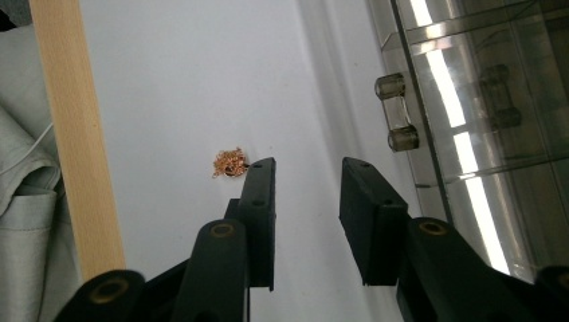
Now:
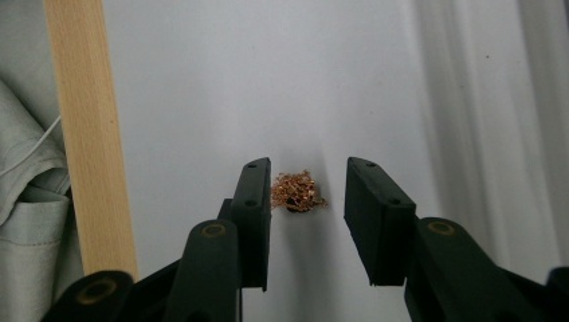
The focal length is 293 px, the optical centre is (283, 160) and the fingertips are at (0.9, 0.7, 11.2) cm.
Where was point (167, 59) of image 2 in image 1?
[135, 76]
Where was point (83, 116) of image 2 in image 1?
[71, 122]
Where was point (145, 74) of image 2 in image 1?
[120, 88]
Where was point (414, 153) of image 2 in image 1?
[312, 131]
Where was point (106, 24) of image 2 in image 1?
[89, 53]
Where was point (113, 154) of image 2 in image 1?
[95, 150]
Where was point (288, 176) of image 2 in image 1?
[226, 152]
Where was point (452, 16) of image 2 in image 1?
[331, 38]
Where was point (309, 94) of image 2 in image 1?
[238, 95]
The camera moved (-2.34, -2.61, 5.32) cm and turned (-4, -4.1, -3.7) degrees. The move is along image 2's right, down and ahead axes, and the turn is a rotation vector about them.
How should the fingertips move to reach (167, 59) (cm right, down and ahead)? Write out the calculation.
Same point in image 1: (135, 76)
Lens distortion: small, but the shift is too small to rely on once the turn is undone
Depth ≈ 13.1 cm
Right of the camera = (x − centre x) × depth ÷ focal length = (167 − 283) × 13.1 ÷ 293 = -5.2 cm
Down from the camera = (y − centre y) × depth ÷ focal length = (59 − 160) × 13.1 ÷ 293 = -4.5 cm
From the fingertips = (right, down, depth) − fingertips = (-5.2, -4.5, 13.1) − (0.9, 0.7, 11.2) = (-6.1, -5.2, 1.9) cm
If I closed now, would that point be between the fingertips? no
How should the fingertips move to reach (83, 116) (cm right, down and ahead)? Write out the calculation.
Same point in image 1: (71, 122)
Lens distortion: small
With the camera's turn undone = (71, 122) rotated by (4, 4.1, 3.7) degrees = (102, 91)
Shift in y = 91 − 116 = -25 px
Pixels from centre = 91 − 160 = -69 px
Depth = (focal length × move down − pixels from centre × move ahead) ÷ shift = (293 × (-2.61) − (-69) × 5.32) ÷ (-25) = (-764.73 − (-367.08)) ÷ (-25) = -397.65 ÷ (-25) = 15.9 cm
Right of the camera ≈ -11.0 cm
Down from the camera ≈ -2.5 cm
From the fingertips = (right, down, depth) − fingertips = (-11.0, -2.5, 15.9) − (0.9, 0.7, 11.2) = (-11.9, -3.2, 4.7) cm
If I closed now, would that point be between the fingertips? no
